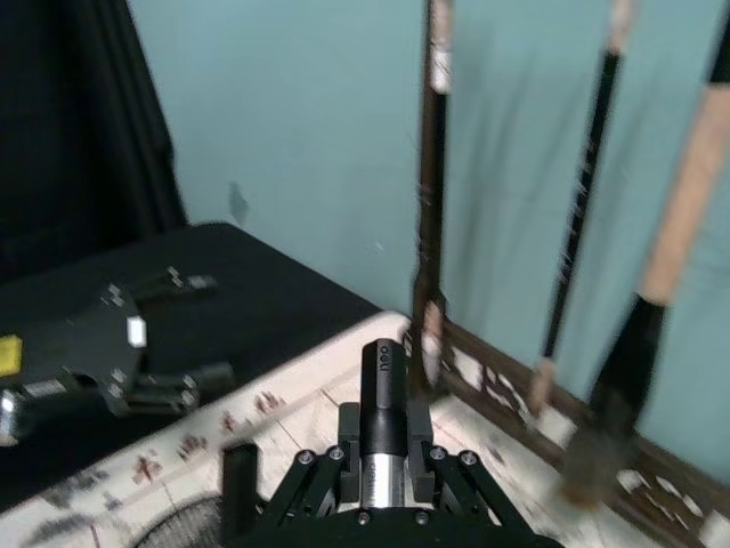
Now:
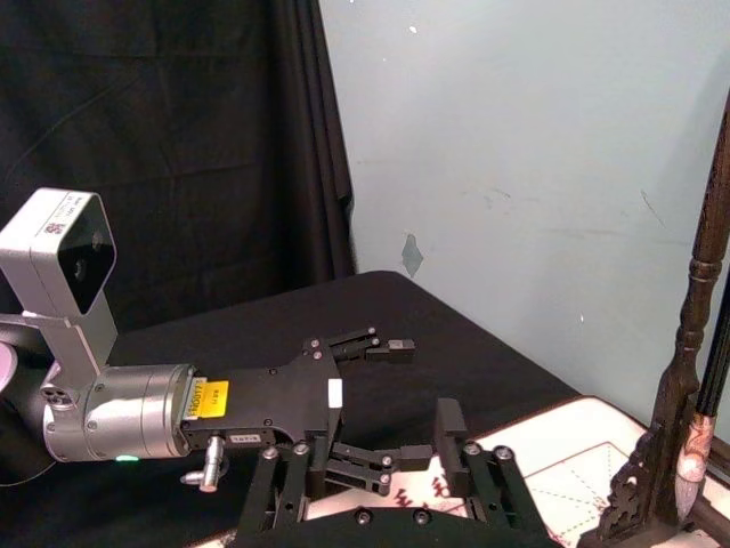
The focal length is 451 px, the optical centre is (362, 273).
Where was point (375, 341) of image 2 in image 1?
[178, 282]
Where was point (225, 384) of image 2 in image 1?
[18, 341]
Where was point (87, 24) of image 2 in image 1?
out of view
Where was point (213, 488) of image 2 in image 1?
[14, 441]
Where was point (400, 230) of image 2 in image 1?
[224, 179]
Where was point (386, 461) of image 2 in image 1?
[187, 381]
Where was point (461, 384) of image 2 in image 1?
[283, 316]
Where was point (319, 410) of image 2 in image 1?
[120, 349]
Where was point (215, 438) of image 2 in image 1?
[6, 392]
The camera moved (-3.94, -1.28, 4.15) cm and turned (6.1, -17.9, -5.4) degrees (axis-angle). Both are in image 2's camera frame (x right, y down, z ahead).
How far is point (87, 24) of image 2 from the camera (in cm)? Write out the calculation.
Match in image 1: out of view, so can't triangulate
Estimated depth ≈ 68.5 cm
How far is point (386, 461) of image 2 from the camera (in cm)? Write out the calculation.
Match in image 1: (187, 381)
Lens distortion: small
Corrected for the turn = (187, 381) rotated by (-6.1, 17.9, 5.4) degrees = (322, 414)
Shift in x = 322 - 386 = -64 px
Pixels from centre = 322 - 362 = -40 px
Depth = (focal length * move right - pixels from centre * move ahead) / shift = (451 * (-3.94) - (-40) * 4.15) / (-64) = (-1776.94 - (-166)) / (-64) = -1610.94 / (-64) = 25.2 cm
